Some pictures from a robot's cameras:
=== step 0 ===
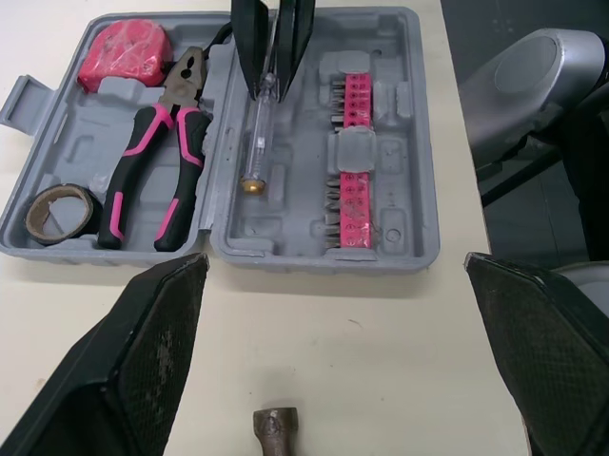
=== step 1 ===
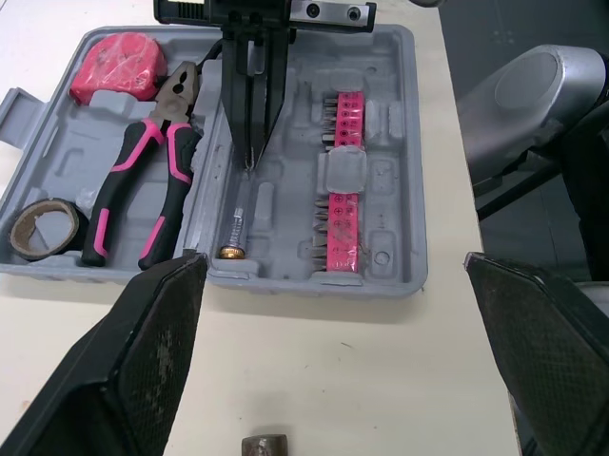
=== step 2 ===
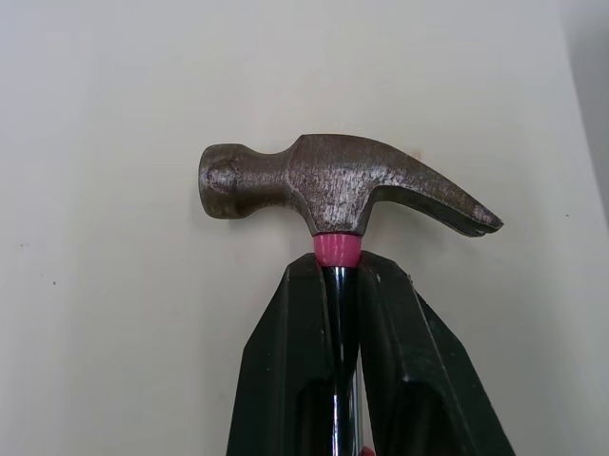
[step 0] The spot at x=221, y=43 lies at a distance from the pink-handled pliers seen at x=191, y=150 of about 100 mm.
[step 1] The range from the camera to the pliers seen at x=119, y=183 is 218 mm.
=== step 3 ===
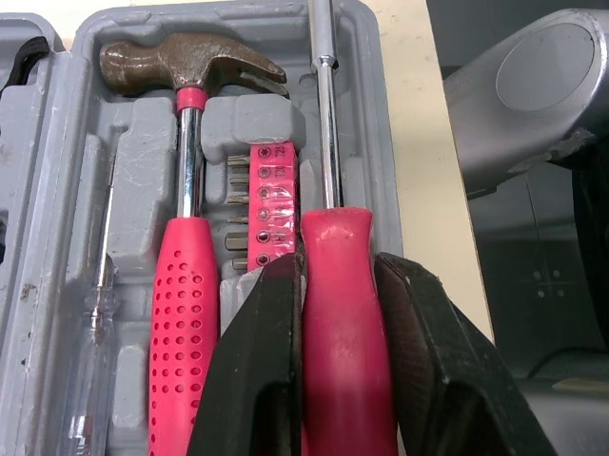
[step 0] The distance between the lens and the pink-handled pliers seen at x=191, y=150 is 225 mm.
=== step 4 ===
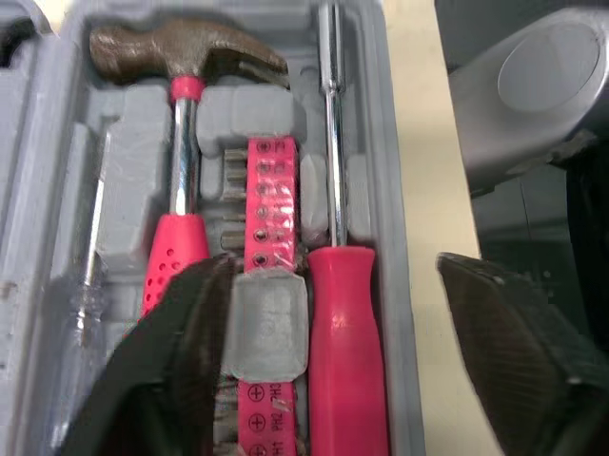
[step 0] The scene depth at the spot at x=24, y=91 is 236 mm.
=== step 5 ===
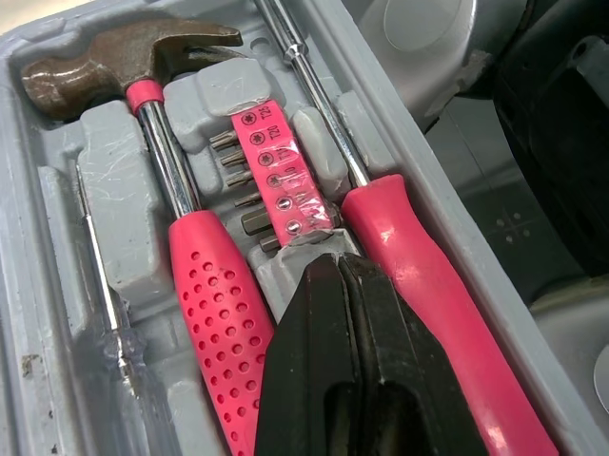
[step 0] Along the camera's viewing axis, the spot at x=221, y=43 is 271 mm out.
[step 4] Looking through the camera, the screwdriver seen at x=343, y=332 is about 108 mm away.
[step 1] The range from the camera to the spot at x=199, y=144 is 230 mm.
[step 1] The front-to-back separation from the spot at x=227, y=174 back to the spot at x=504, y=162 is 171 mm.
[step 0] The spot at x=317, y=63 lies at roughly 257 mm from the camera.
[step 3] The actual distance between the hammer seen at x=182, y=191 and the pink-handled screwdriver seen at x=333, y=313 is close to 77 mm.
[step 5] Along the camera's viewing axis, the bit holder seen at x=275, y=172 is 109 mm out.
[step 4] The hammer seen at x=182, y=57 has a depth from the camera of 135 mm.
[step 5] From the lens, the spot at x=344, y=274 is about 81 mm away.
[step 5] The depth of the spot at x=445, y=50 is 229 mm.
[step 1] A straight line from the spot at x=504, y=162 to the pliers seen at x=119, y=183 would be 361 mm long.
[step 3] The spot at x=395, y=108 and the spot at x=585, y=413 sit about 192 mm from each other.
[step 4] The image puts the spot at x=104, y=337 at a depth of 118 mm.
